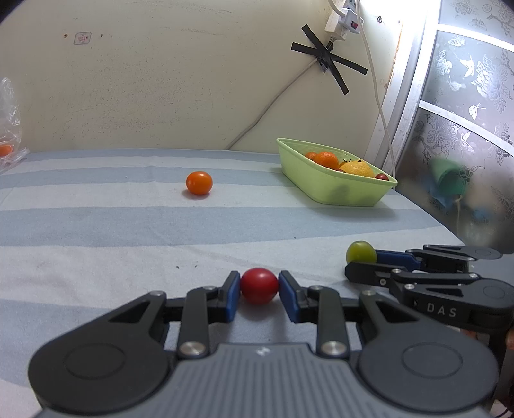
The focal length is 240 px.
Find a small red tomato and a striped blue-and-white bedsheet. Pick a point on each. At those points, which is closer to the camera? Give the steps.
Small red tomato: pixel (259, 283), depth ≈ 14.5 cm
Striped blue-and-white bedsheet: pixel (97, 230), depth ≈ 18.0 cm
Comparison: 14.5 < 18.0
Closer to the camera: small red tomato
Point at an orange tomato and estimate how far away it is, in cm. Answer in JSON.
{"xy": [325, 159], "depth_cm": 35.7}
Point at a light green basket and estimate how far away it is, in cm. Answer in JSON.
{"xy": [327, 186], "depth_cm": 31.1}
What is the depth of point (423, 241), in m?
0.31
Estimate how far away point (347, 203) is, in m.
0.34
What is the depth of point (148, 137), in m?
0.41
